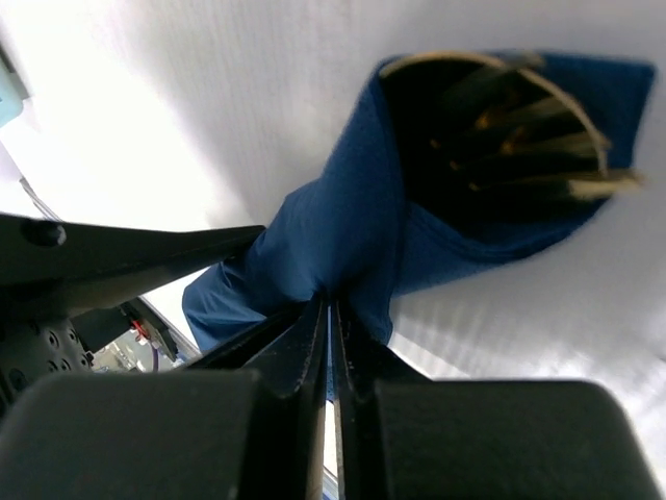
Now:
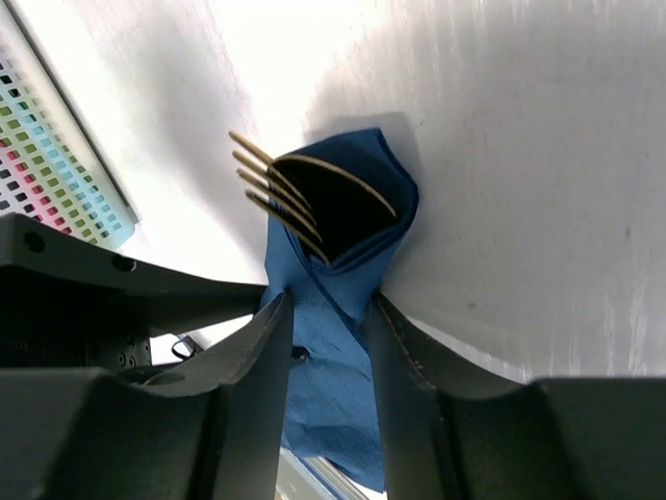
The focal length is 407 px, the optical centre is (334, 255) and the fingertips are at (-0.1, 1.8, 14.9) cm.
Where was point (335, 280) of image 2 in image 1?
[465, 269]
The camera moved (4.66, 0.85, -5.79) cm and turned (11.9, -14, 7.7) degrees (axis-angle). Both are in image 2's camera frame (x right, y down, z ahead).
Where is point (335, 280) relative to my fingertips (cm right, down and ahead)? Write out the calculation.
Match in image 1: (465, 269)
Lens distortion: small
Corrected for the turn = (465, 269) rotated by (-11.9, 14, -7.7) degrees = (599, 335)
Shift in x = 599 - 335 = 264 px
Pixels from centre = 599 - 334 = 265 px
Depth = (focal length × move right - pixels from centre × move ahead) / shift = (407 × 4.66 - 265 × (-5.79)) / 264 = (1896.62 - (-1534.35)) / 264 = 3430.97 / 264 = 13.0 cm
Right of the camera = (x - centre x) × depth / focal length = (335 - 334) × 13.0 / 407 = 0.0 cm
Down from the camera = (y - centre y) × depth / focal length = (280 - 255) × 13.0 / 407 = 0.8 cm
From the fingertips = (right, down, depth) - fingertips = (0.0, 0.8, 13.0) - (-0.1, 1.8, 14.9) = (0.1, -1.0, -1.9) cm
Is that point where the fingertips would close? no
